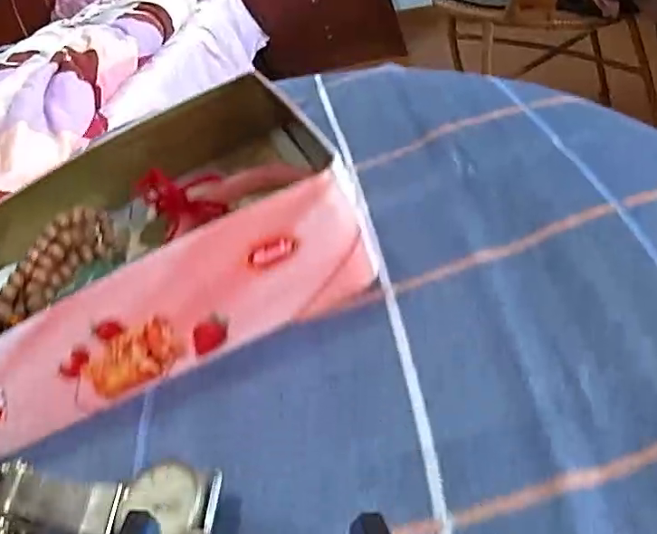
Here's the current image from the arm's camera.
Need depth of the round table at (581, 359) from the camera. Answer: Approximately 0.146 m.
From the camera, how far is pixel (87, 2)? Answer: Approximately 1.744 m.
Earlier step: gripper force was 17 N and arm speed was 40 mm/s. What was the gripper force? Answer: It was 17 N.
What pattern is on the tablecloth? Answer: It has white and orange lines crossing on a blue background.
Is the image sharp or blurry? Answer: Blurry
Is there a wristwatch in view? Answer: Yes, at the bottom left.
hey which is further back, the pink tin box at (134, 323) or pixel (166, 100) Answer: Pixel (166, 100).
